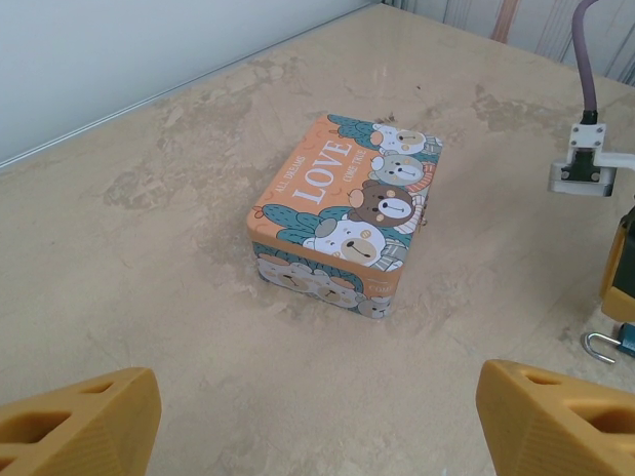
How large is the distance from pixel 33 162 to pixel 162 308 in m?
0.298

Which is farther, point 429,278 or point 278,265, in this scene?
point 429,278

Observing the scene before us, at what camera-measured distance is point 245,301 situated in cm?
35.7

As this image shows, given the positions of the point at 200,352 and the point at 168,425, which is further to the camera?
the point at 200,352

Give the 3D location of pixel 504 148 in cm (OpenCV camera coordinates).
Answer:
(23.0, -11.0, 49.6)

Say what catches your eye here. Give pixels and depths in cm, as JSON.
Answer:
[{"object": "padlock", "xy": [625, 343], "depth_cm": 31.8}, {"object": "table", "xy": [141, 258], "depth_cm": 39.0}, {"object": "box", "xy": [346, 222], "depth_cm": 32.0}]

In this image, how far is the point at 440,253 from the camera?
0.390m

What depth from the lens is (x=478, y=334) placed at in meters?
0.334

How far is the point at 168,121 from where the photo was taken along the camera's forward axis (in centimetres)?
54.1

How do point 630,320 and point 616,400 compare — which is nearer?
point 616,400

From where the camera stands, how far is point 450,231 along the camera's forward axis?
40.8 centimetres

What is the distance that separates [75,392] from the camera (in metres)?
0.077

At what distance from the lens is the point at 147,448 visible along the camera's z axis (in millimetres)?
89

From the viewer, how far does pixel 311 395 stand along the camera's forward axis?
0.304 meters

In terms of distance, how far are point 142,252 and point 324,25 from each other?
0.575 metres

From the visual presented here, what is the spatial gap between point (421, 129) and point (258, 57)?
313 millimetres

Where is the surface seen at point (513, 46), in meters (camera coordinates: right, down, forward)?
(0.333, -0.324, 0.680)

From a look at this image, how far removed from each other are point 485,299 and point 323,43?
53.1 centimetres
